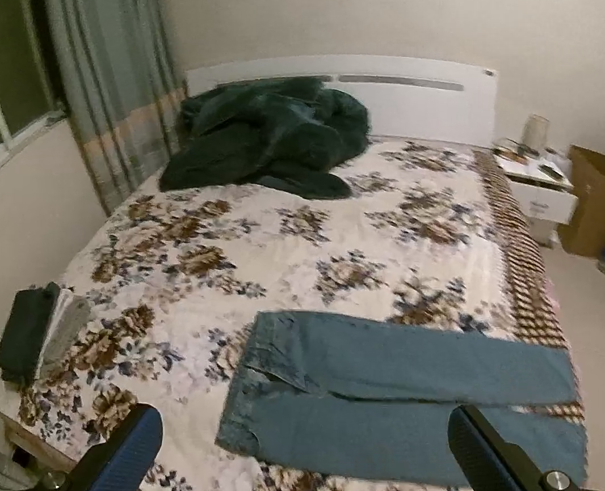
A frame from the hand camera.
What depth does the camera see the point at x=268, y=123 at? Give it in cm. 139.3 cm
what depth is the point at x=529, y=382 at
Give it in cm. 67.4 cm
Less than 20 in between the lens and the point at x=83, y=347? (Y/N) N
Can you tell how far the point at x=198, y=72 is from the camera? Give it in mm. 1966 mm
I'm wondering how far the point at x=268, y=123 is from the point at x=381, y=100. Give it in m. 0.792 m
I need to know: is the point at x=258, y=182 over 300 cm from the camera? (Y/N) N
